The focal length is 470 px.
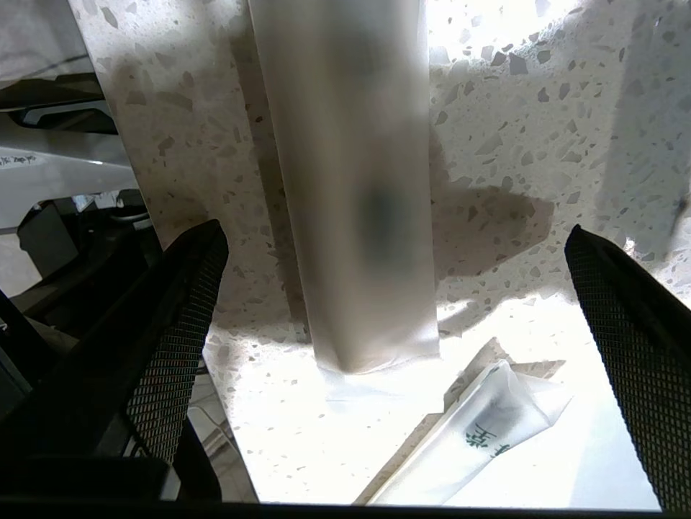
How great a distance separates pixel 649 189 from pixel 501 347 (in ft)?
0.217

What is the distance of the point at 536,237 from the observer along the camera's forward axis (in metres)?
0.135

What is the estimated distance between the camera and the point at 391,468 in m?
0.193

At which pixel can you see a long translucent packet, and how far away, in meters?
[352, 181], 0.122 meters

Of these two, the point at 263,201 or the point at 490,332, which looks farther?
the point at 490,332

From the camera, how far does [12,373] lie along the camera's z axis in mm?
249

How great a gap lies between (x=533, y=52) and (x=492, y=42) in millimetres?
10

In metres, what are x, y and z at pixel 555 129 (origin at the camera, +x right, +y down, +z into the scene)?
(0.053, -0.033, 0.118)

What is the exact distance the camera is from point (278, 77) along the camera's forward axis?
108mm

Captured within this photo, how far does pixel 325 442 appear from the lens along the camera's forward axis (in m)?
0.181

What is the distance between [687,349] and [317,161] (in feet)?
0.288

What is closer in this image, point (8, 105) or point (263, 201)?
point (263, 201)

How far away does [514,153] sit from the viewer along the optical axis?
121 mm

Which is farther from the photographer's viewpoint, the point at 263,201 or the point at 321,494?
the point at 321,494

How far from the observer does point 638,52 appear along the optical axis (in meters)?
0.108

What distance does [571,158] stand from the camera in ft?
0.400

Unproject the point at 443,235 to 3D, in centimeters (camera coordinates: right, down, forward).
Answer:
(2.8, -0.7, 13.3)

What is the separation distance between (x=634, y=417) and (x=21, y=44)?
1109 millimetres
